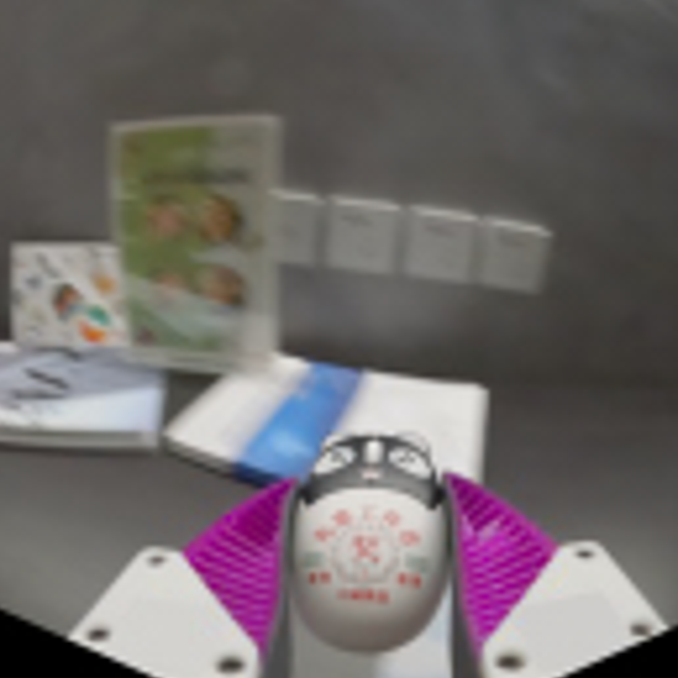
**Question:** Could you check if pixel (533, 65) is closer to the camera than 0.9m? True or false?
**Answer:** True

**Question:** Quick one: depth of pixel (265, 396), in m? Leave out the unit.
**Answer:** 0.526

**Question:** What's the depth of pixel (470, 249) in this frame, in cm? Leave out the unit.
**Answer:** 58.1

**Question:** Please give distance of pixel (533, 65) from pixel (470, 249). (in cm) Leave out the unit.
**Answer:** 27.0

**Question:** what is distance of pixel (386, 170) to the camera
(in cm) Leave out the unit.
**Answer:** 55.3

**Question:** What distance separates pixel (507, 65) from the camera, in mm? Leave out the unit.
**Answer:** 489

